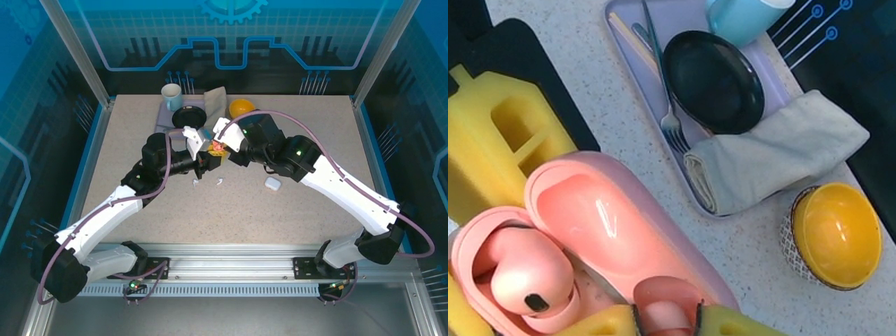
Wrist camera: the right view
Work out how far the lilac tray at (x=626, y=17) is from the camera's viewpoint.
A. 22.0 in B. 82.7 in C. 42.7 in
A
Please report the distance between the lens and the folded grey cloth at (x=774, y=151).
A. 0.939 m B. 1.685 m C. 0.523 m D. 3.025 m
C
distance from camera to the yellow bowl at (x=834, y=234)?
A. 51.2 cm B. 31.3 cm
A
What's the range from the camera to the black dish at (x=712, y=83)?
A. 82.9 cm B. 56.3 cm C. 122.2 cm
B
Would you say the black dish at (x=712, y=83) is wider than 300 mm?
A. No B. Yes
A
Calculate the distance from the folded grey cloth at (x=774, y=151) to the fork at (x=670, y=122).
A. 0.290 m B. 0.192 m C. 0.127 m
C
